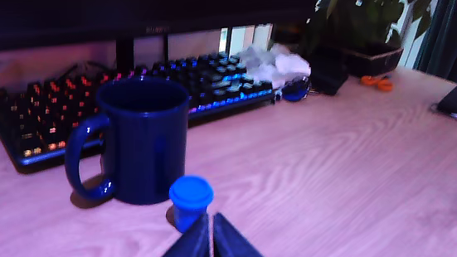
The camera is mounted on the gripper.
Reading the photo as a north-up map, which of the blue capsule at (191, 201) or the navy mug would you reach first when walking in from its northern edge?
the navy mug

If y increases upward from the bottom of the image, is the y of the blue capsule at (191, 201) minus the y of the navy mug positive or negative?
negative

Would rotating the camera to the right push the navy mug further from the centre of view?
yes

